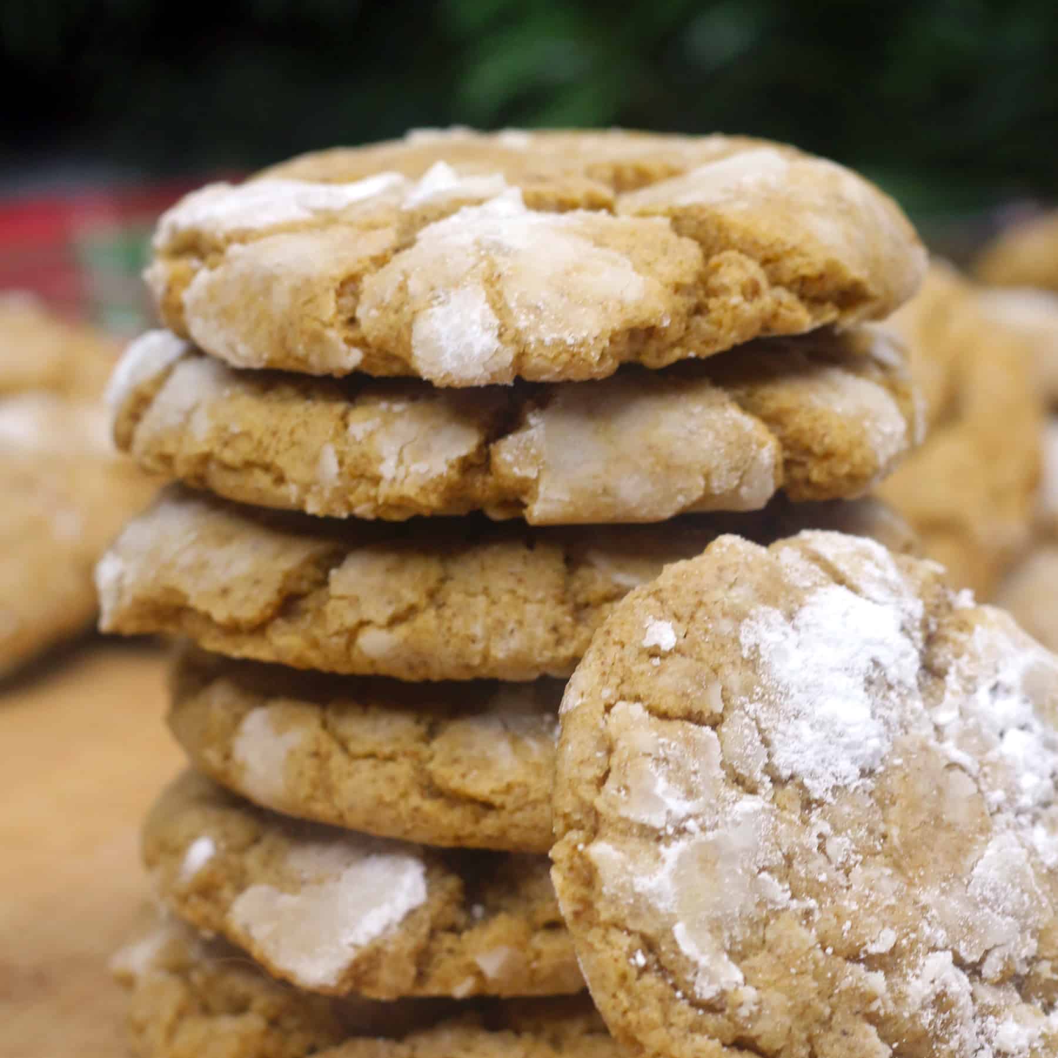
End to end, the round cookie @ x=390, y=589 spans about 73 millimetres.
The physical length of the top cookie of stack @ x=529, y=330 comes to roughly 71 millimetres.
